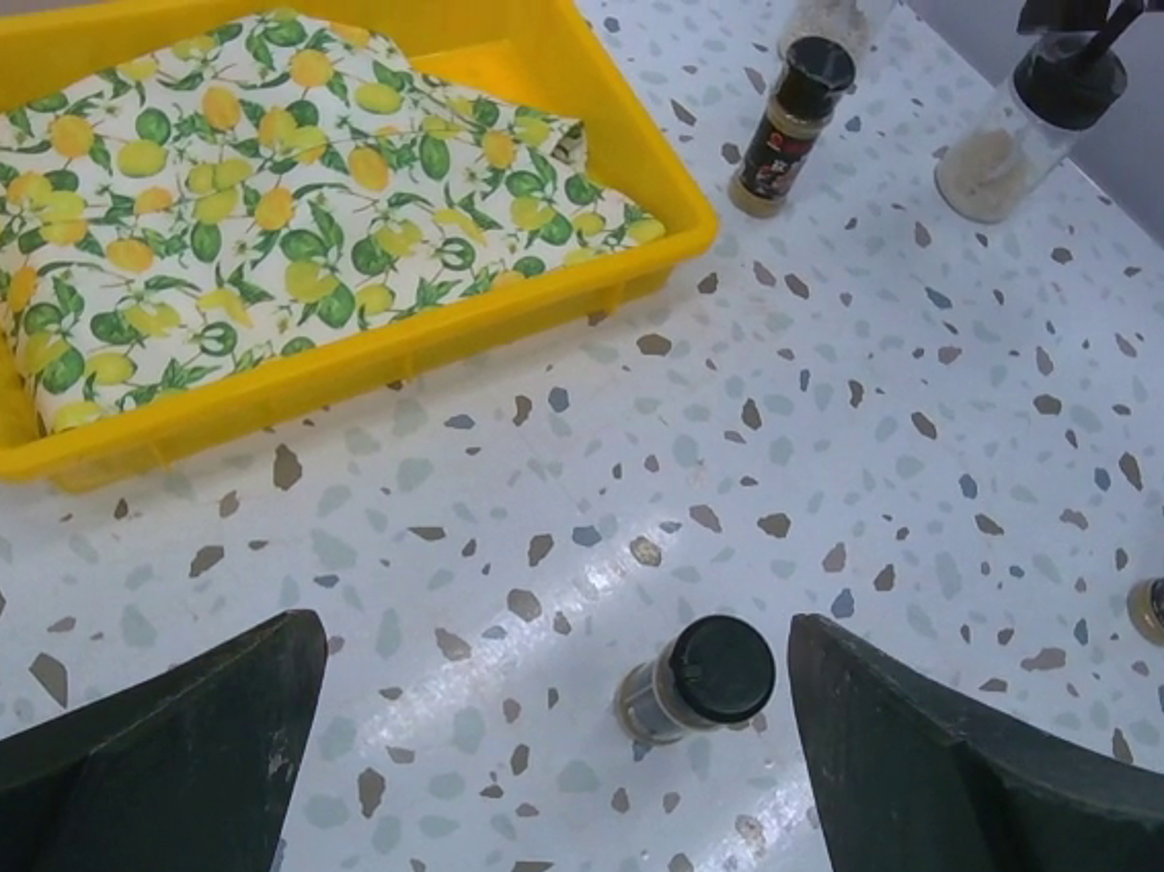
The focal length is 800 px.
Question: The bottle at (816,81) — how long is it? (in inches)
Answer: 4.3 inches

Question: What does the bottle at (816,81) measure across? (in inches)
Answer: 1.3 inches

